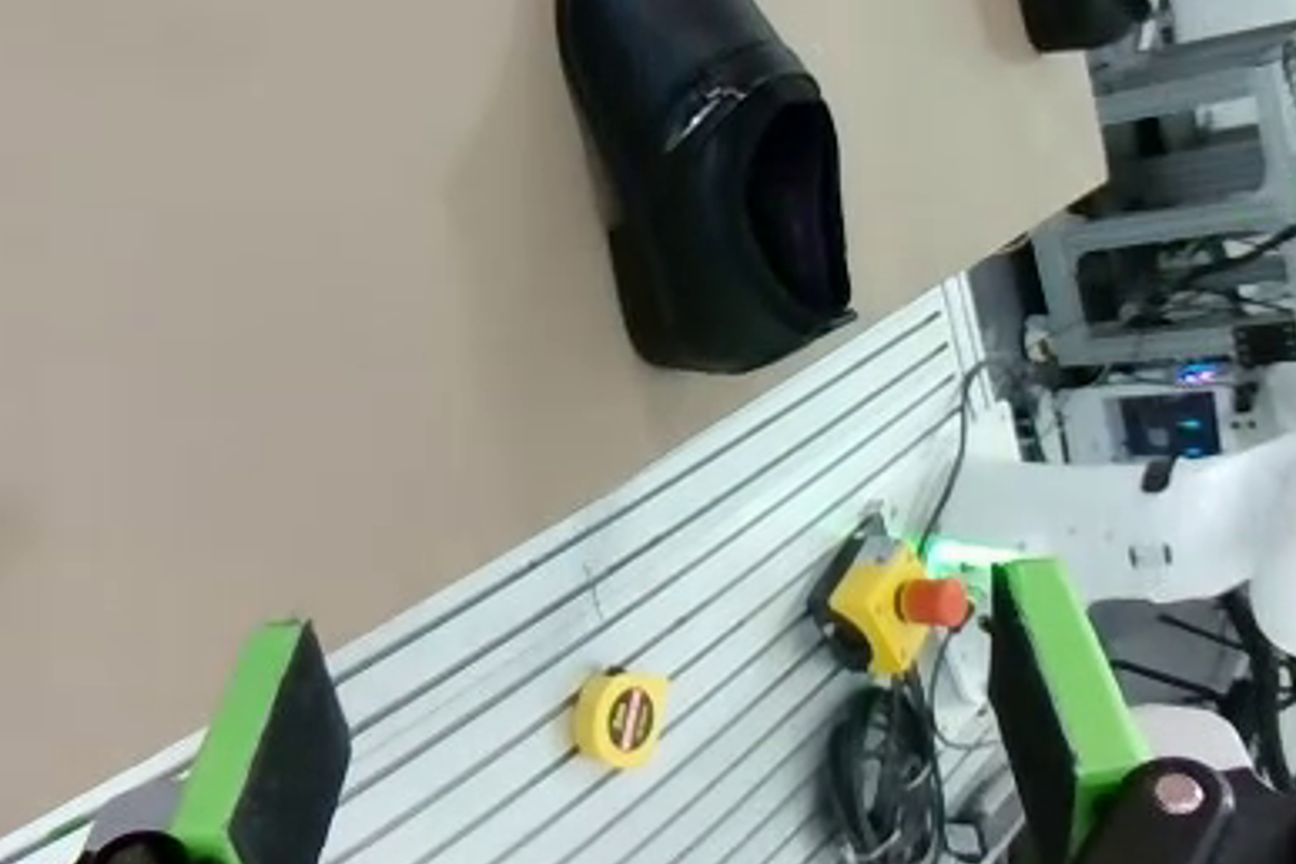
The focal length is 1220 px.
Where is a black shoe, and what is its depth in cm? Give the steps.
Position in the image: (711, 125)
Opposite edges: (583, 121), (801, 68)
Apparent size = √((801 - 583)² + (121 - 68)²) = 224 px
Actual size ≈ 10.4 cm
Distance from the camera = focal length · actual size / apparent size = 1220 · 10.4 / 224 = 56.6 cm
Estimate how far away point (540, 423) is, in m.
0.532
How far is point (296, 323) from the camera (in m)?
0.446
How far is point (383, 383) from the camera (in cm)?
47.3
